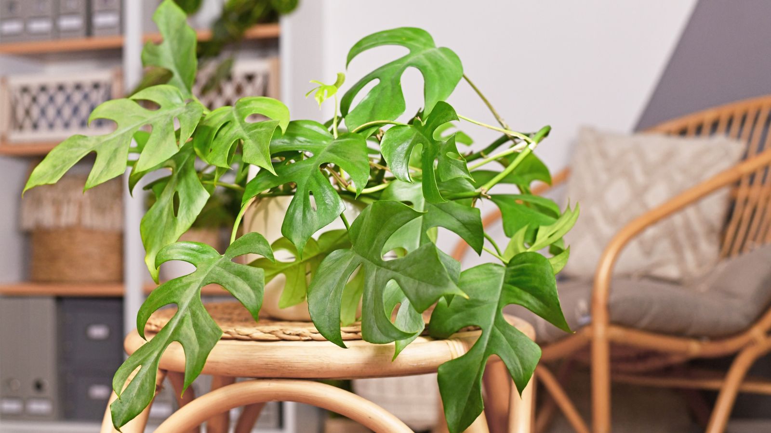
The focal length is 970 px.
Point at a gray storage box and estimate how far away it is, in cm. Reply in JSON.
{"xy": [91, 334], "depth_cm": 216.4}
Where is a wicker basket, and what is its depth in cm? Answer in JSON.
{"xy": [75, 232], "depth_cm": 219.7}
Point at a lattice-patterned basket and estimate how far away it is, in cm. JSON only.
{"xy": [241, 82], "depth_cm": 217.1}
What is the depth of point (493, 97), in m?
2.269
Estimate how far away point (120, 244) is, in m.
2.220
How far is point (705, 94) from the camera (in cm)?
214.6
